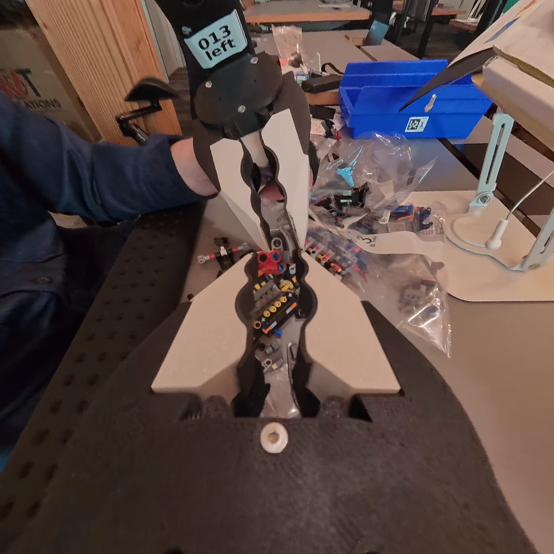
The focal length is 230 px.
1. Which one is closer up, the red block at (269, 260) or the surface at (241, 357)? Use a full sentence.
Between the red block at (269, 260) and the surface at (241, 357), the one more in the foreground is the surface at (241, 357).
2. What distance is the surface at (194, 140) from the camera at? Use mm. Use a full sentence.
The surface at (194, 140) has a depth from the camera of 187 mm.
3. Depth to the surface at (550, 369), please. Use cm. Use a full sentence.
The surface at (550, 369) appears at a camera distance of 23.1 cm.
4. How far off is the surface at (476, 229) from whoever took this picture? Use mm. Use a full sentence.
The surface at (476, 229) appears at a camera distance of 338 mm.
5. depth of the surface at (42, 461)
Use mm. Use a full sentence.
The surface at (42, 461) sits 179 mm from the camera.
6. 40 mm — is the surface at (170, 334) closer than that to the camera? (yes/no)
no
